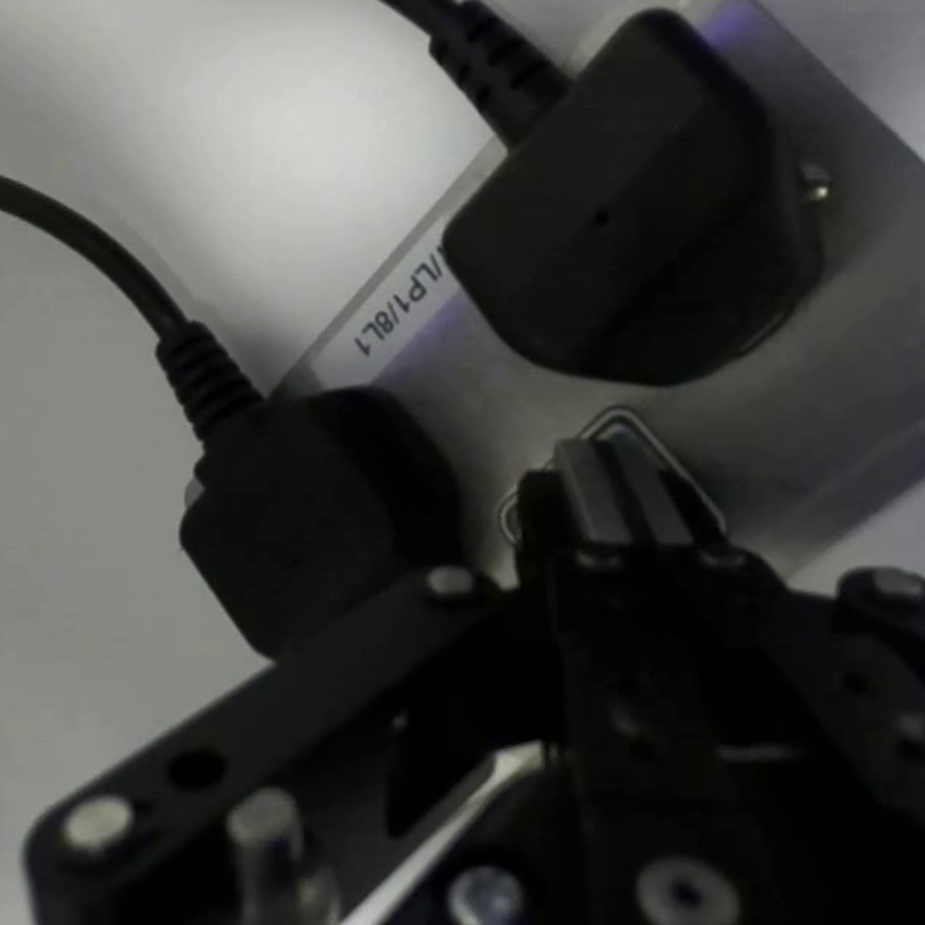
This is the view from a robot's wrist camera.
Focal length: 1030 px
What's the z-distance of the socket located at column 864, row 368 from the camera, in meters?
0.154 m

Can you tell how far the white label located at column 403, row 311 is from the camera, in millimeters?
192 mm

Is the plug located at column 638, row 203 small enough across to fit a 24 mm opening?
no

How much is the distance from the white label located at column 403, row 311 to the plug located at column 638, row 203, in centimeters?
6.0 cm

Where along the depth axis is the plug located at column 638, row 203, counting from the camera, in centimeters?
14.2 cm

